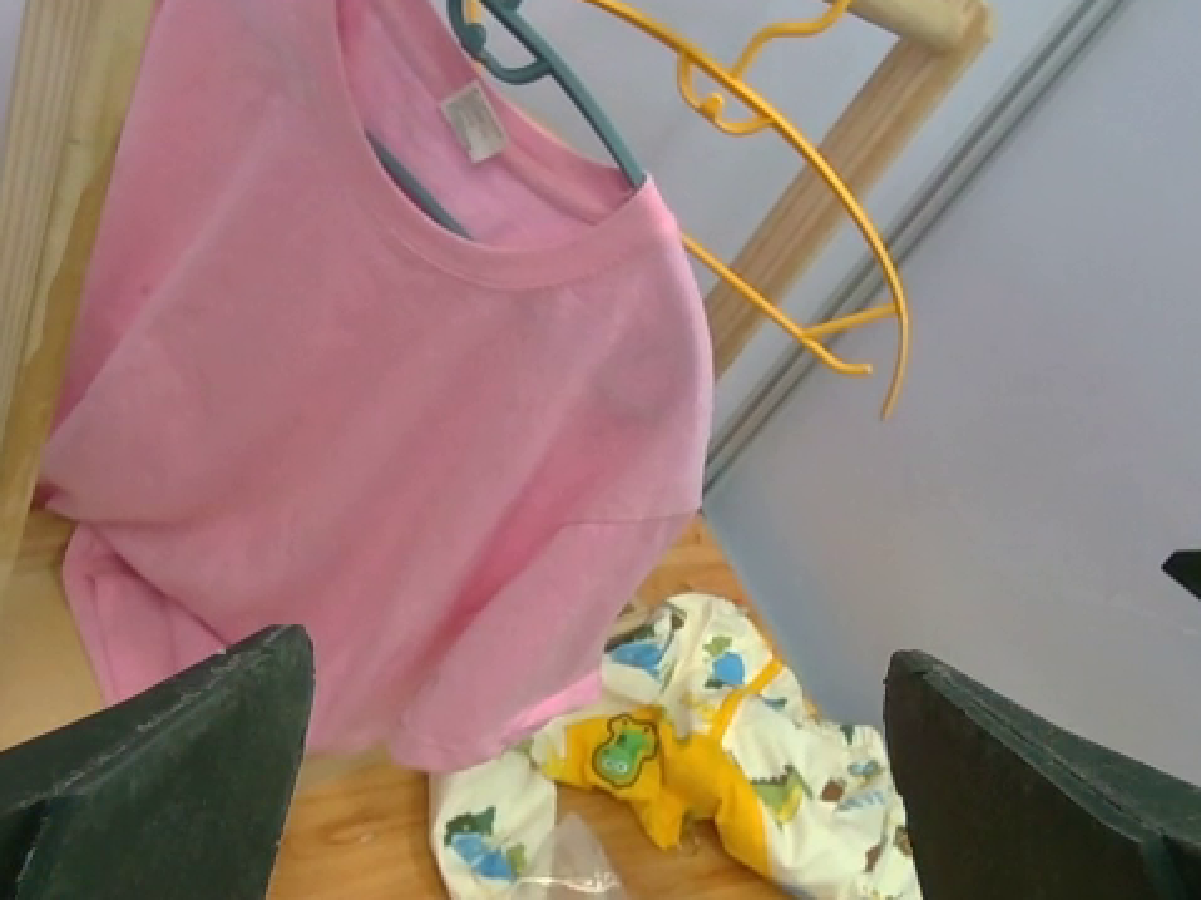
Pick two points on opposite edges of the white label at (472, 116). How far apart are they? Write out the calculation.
Physical size ≈ 3.1 cm
Edge pixels: (459, 93), (494, 154)
Size in pixels = √((494 - 459)² + (154 - 93)²) = 70 px
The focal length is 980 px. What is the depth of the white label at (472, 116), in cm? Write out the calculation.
Depth = focal length · physical size / size in pixels = 980 · 3.1 / 70 = 43.4 cm
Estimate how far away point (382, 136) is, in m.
0.462
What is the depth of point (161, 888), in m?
0.100
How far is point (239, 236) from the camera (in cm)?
50.4
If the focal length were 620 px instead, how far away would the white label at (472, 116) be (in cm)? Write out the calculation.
Depth = focal length · physical size / size in pixels = 620 · 3.1 / 70 = 27.5 cm
